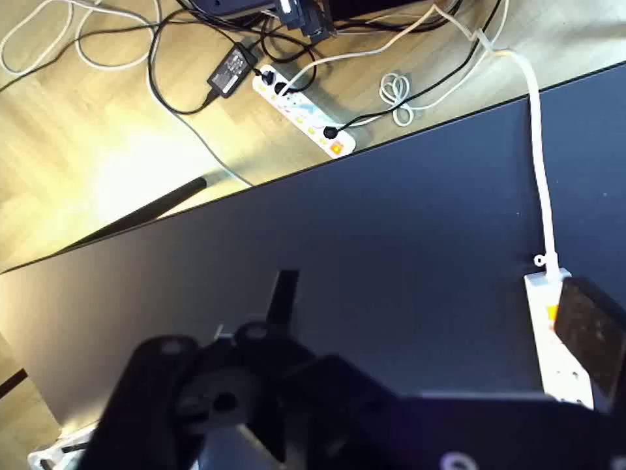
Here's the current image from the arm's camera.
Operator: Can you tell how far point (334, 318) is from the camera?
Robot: 0.647 meters
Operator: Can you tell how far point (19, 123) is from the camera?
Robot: 1.516 meters
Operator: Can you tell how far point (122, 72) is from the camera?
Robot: 1.405 meters
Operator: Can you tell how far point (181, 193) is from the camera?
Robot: 1.275 meters
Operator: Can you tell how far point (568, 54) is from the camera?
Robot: 1.160 meters
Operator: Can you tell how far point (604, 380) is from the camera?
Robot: 0.127 meters
